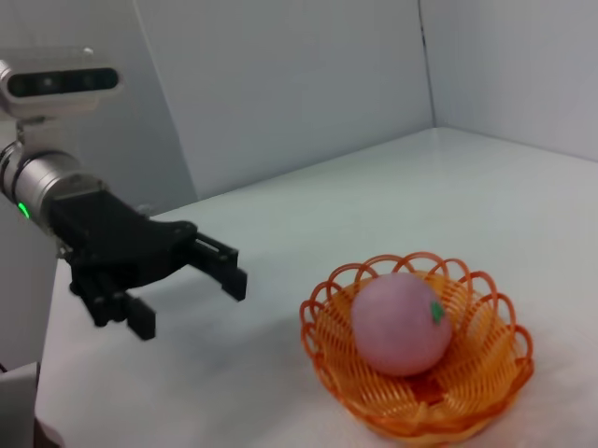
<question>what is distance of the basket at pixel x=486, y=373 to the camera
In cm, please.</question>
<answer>Roughly 33 centimetres</answer>
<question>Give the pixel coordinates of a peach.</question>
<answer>x=401, y=323</answer>
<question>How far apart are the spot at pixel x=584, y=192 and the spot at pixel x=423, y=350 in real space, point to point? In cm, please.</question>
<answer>Roughly 33 centimetres</answer>
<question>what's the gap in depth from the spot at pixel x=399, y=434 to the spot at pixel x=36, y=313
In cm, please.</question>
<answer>Roughly 79 centimetres</answer>
